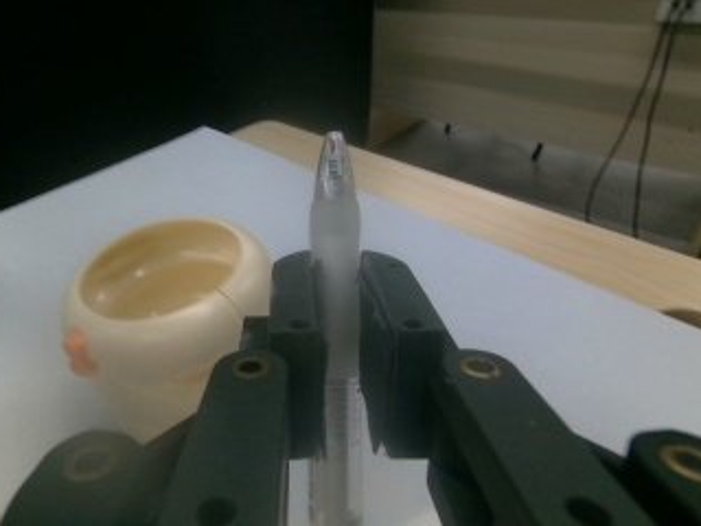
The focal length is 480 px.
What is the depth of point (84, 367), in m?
0.203
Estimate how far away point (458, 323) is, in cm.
30.6
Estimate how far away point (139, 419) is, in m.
0.220
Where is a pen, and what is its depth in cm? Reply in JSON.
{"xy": [347, 448], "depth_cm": 8.9}
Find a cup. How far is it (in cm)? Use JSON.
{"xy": [165, 290], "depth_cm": 28.0}
